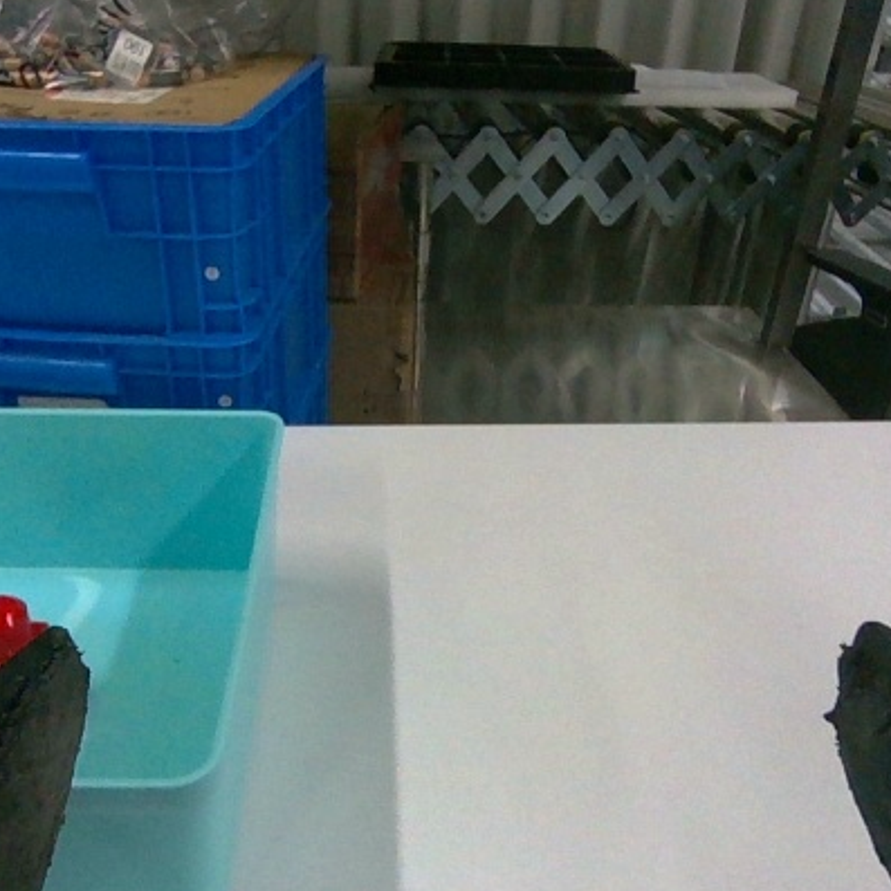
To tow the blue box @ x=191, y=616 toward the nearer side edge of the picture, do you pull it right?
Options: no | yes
no
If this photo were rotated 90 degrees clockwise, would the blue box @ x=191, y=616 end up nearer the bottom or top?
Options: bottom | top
top
